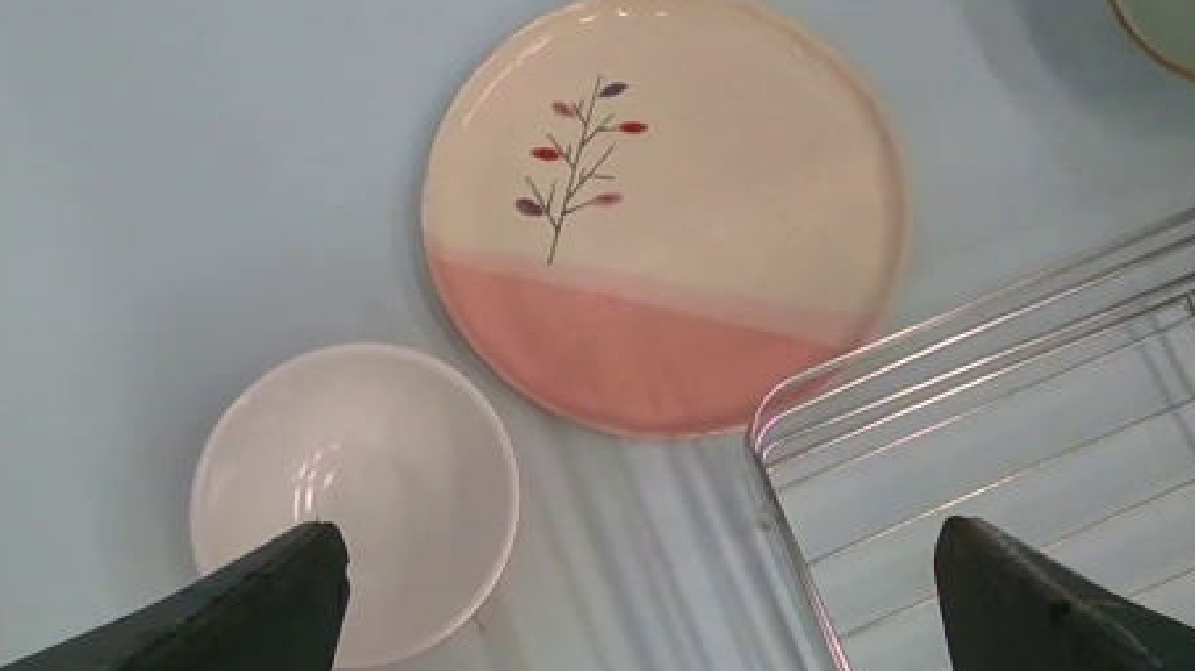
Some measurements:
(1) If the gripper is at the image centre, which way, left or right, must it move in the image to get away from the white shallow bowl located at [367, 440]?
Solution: Right.
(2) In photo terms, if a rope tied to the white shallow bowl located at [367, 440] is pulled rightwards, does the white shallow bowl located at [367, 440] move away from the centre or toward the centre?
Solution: Toward the centre.
